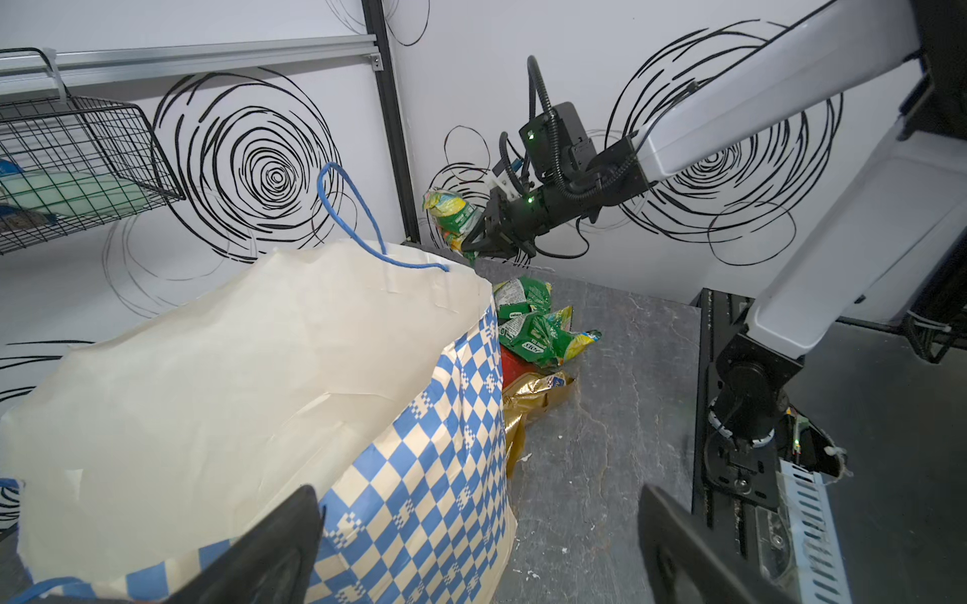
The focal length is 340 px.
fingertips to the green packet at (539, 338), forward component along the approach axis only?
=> 379 mm
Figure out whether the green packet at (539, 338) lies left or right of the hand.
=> right
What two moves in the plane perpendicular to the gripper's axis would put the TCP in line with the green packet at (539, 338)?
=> right 95 mm, then down 183 mm
